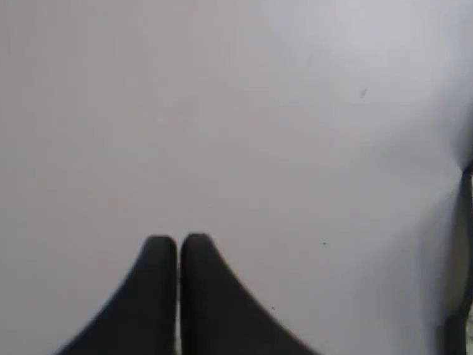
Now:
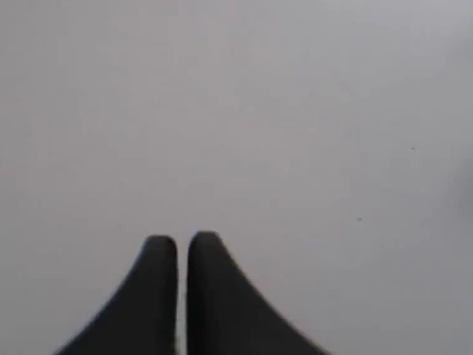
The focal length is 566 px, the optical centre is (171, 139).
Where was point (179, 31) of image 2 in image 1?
[118, 120]
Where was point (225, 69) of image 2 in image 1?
[156, 157]
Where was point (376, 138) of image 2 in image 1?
[290, 233]
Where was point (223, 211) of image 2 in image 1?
hidden
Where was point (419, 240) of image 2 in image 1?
[325, 334]
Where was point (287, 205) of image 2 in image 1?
hidden
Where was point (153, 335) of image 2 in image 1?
on the gripper
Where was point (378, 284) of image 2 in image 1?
out of view
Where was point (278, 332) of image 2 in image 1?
on the gripper
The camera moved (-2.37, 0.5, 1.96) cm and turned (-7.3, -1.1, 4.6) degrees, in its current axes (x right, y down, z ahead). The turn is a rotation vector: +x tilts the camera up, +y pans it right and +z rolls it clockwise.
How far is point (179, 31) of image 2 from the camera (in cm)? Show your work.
Match in image 1: (118, 120)
Lens distortion: small
With the camera's turn undone = (118, 120) rotated by (7.3, 1.1, -4.6) degrees = (124, 51)
Parallax in x = 124 - 179 = -55 px
Pixels from centre = 124 - 171 = -47 px
Depth = (focal length × move right - pixels from centre × move ahead) / parallax = (566 × (-2.37) - (-47) × 1.96) / (-55) = (-1341.42 - (-92.12)) / (-55) = -1249.3 / (-55) = 22.7 cm
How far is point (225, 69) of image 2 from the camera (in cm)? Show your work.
Match in image 1: (156, 157)
Lens distortion: small
With the camera's turn undone = (156, 157) rotated by (7.3, 1.1, -4.6) degrees = (165, 86)
Parallax in x = 165 - 225 = -60 px
Pixels from centre = 165 - 171 = -6 px
Depth = (focal length × move right - pixels from centre × move ahead) / parallax = (566 × (-2.37) - (-6) × 1.96) / (-60) = (-1341.42 - (-11.76)) / (-60) = -1329.66 / (-60) = 22.2 cm
